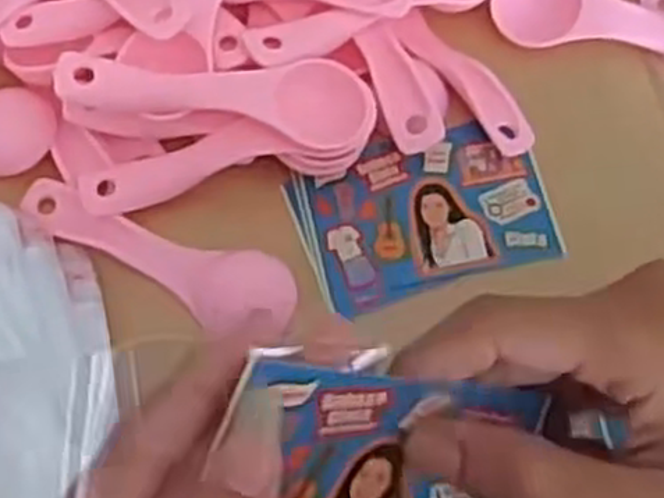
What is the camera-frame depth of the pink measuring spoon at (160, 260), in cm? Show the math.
Edges: (21, 210), (297, 305)
Real span across the line of sight ~ 10.9 cm
Span in the image = sqrt((297 - 21)**2 + (305 - 210)**2) = 292 px
Focal length ~ 1040 px
Distance = focal length * real span / span in the image = 1040 * 10.9 / 292 = 38.8 cm
